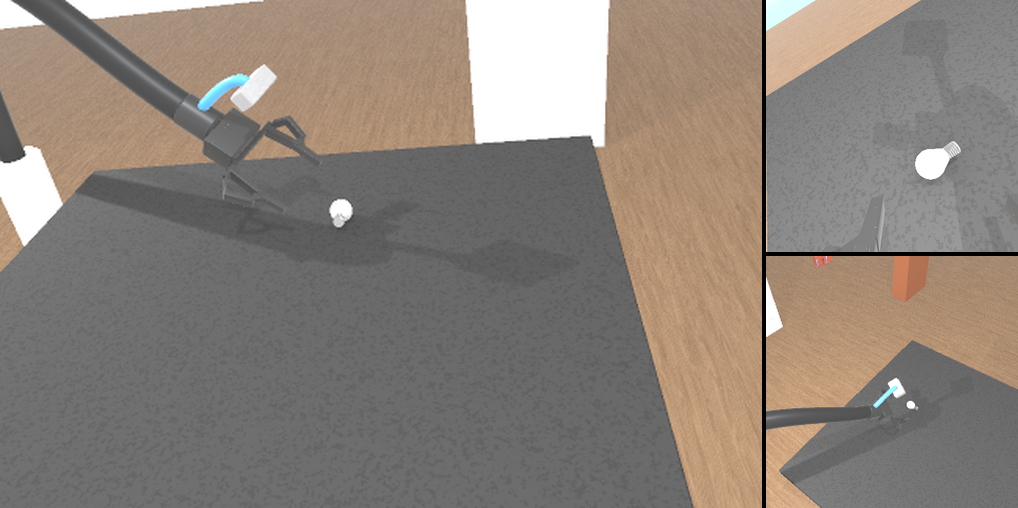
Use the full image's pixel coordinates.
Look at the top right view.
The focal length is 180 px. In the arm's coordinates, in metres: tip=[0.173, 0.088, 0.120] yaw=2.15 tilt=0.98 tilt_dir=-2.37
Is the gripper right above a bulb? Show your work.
Bulb: pixel (935, 160)
Going straight down, the gripper lands at: (950, 215)
Gap right in the picture ≈ -0.004 m
Gap up in the picture ≈ 0.045 m
Picture right, in the arm's axes = (cos(yaw), sin(yaw)) = (cos(2.15), sin(2.15)) = (-0.547, 0.837)
Picture up, in the arm's axes = (-sin(yaw), cos(yaw)) = (-0.837, -0.547)
Move = gap right · picture right + gap up · picture up = -0.004 · (-0.547, 0.837) + 0.045 · (-0.837, -0.547) = (-0.035, -0.028) m
New position = tip + move = (0.173, 0.088) + (-0.035, -0.028) = (0.138, 0.060) m
Length of the move = √((-0.035)² + (-0.028)²) = 0.045 m
Lined up (within 0.02 m)? 0.045 ≥ 0.02, so no
